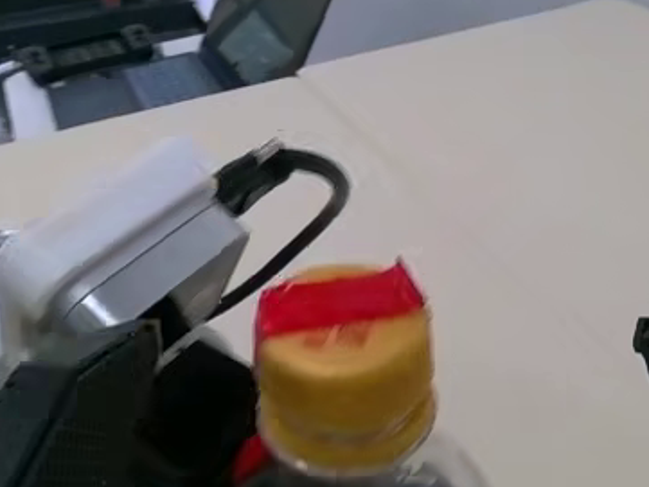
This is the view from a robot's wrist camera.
Operator: What's the distance between the yellow cap at (344, 353) and the point at (2, 469) in cm? Answer in a sentence.
Robot: The straight-line distance between the yellow cap at (344, 353) and the point at (2, 469) is 5.4 centimetres.
Operator: From this vantage point, how far off is the yellow cap at (344, 353) in cm? Answer in a sentence.
Robot: The estimated depth of the yellow cap at (344, 353) from the camera is 10.5 centimetres.
Operator: Which is the far one, the point at (2, 469) or the point at (290, 423)? Answer in a sentence.
Robot: Of the point at (2, 469) and the point at (290, 423), the one sitting further away is the point at (290, 423).
Operator: Depth check: which is nearer the camera, the point at (157, 45) or the point at (35, 459)? Answer in a sentence.
Robot: Out of the point at (157, 45) and the point at (35, 459), closest to the camera is the point at (35, 459).
Operator: how far is the point at (290, 423) from the point at (227, 193) in real life
Give it in cm. Answer in a sentence.
Robot: Measured in 3D, the distance from the point at (227, 193) to the point at (290, 423) is 7.0 centimetres.
Operator: Compare the point at (227, 193) with the point at (315, 279): which one is closer to the camera? Answer in a sentence.
Robot: Comparing the point at (227, 193) and the point at (315, 279), the smaller distance from the camera belongs to the point at (315, 279).
Operator: From the camera, how far is the point at (646, 0) in cm? Answer in a sentence.
Robot: The camera is separated from the point at (646, 0) by 75.9 centimetres.
Operator: how far is the point at (157, 45) from the point at (646, 0) in real life
Give it in cm. Answer in a sentence.
Robot: Measured in 3D, the distance from the point at (646, 0) to the point at (157, 45) is 63.6 centimetres.
